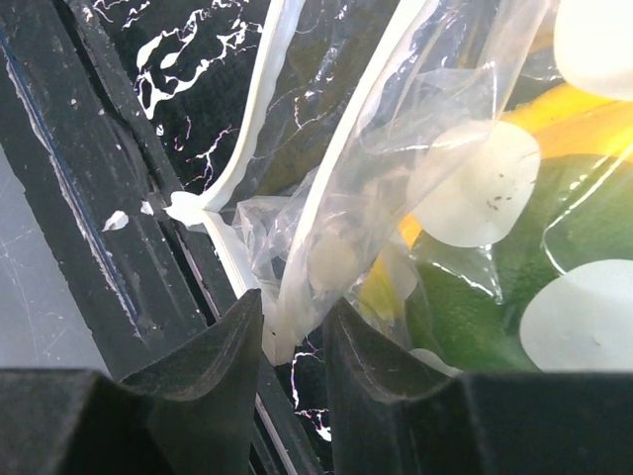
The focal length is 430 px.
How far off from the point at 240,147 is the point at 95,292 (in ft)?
0.611

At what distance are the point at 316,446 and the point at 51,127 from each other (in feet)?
0.976

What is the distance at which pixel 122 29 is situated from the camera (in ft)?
0.874

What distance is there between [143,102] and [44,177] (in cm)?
12.5

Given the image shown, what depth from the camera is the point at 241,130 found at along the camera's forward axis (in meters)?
0.233

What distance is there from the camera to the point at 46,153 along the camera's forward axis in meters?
0.320

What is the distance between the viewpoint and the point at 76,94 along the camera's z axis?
0.299 m

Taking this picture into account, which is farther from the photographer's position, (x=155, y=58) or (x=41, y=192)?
(x=41, y=192)

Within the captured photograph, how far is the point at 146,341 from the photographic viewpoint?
0.315 metres

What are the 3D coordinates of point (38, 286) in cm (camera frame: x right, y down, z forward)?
(-24.3, 4.3, 36.0)

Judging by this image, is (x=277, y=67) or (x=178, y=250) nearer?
(x=277, y=67)

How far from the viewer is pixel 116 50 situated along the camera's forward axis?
27.1cm

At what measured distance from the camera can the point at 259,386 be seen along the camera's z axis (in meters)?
0.280

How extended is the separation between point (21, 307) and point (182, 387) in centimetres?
40.3

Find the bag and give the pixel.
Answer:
(430, 110)

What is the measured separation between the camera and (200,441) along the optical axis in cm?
5.7

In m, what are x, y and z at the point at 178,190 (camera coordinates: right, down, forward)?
(-0.090, -0.030, 0.275)

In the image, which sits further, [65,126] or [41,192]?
[41,192]
